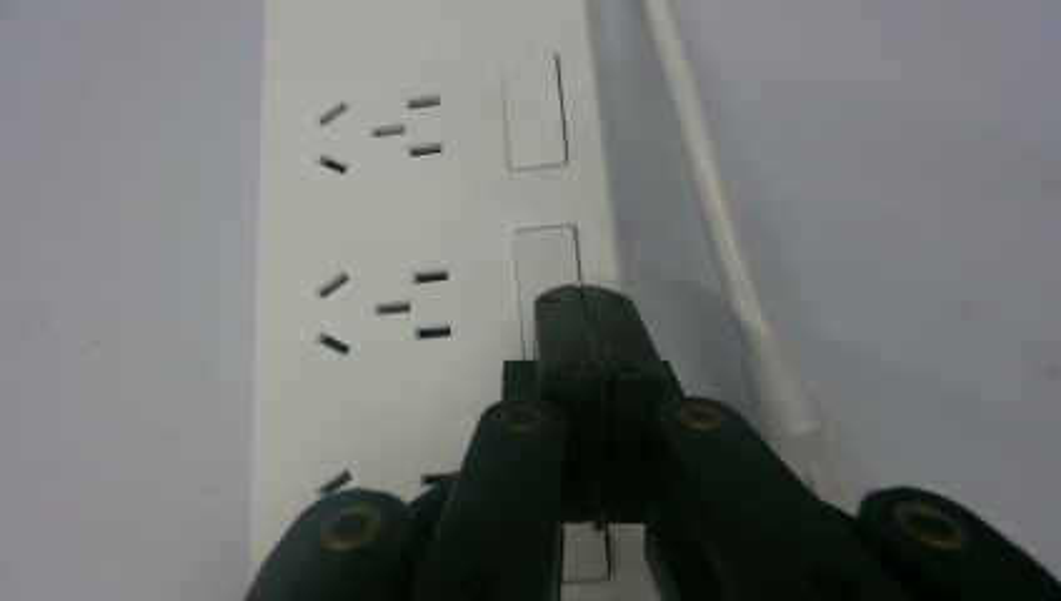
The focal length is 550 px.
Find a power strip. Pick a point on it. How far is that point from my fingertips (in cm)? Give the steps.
Where the fingertips would meet: at (572, 331), depth ≈ 11.2 cm
Power strip: at (436, 206), depth ≈ 12.5 cm
Ahead = object depth − fingertip depth = 12.5 − 11.2 = 1.3 cm
Right of the fingertips ≈ -3.0 cm
Down from the fingertips ≈ -2.8 cm
Distance = √(ahead² + right² + down²) = √(1.3² + (-3.0)² + (-2.8)²) = 4.3 cm
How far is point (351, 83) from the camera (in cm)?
13.6
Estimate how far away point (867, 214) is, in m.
0.135
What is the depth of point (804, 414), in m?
0.101
